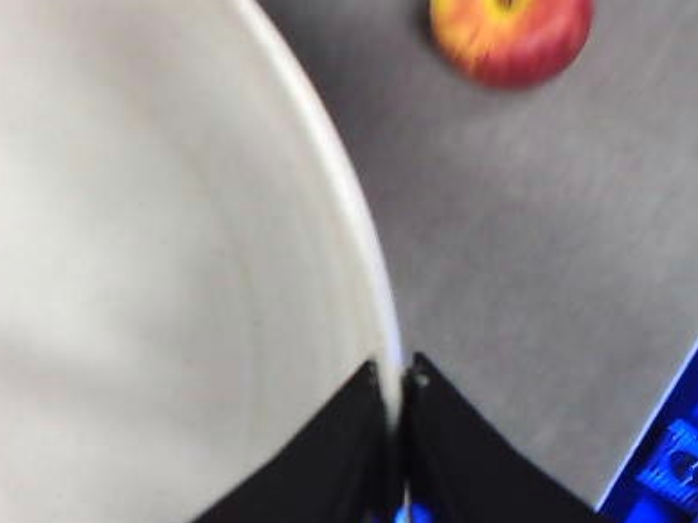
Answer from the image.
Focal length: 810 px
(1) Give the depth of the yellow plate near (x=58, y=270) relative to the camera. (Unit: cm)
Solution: 18.9
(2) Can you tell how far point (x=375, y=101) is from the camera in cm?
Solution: 40.3
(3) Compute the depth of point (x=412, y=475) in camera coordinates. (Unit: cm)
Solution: 11.2
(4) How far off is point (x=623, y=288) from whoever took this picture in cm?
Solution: 36.5
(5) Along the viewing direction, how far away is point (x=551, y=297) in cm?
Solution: 37.3
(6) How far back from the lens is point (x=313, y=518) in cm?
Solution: 8.4
